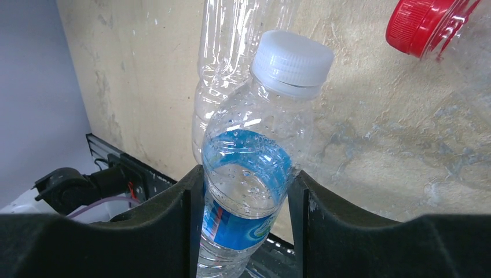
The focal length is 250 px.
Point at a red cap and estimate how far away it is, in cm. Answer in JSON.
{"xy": [418, 14], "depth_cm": 9.5}
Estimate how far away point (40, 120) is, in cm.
64.9
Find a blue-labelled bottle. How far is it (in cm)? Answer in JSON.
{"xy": [258, 135], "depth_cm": 11.8}
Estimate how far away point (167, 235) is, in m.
0.074
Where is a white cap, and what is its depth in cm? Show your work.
Pixel: (292, 62)
Endpoints: (257, 52), (326, 77)
Size in the image = √((326 − 257)² + (77 − 52)²) = 73 px
Real size ≈ 3.0 cm
Depth = focal length × real size ÷ size in the image = 250 × 3.0 ÷ 73 = 10.3 cm
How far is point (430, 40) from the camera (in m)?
0.097
